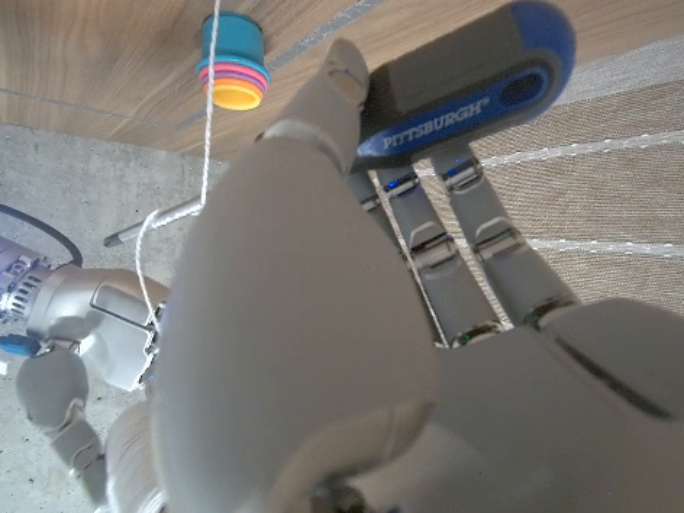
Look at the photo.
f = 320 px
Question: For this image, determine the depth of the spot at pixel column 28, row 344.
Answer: 22.9 cm

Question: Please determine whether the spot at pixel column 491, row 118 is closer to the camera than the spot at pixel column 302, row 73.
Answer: Yes

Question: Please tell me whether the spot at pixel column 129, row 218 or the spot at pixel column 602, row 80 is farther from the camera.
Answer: The spot at pixel column 129, row 218

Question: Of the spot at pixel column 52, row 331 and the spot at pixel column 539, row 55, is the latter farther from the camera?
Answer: No

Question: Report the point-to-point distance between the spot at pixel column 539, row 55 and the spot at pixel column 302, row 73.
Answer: 38.0 cm

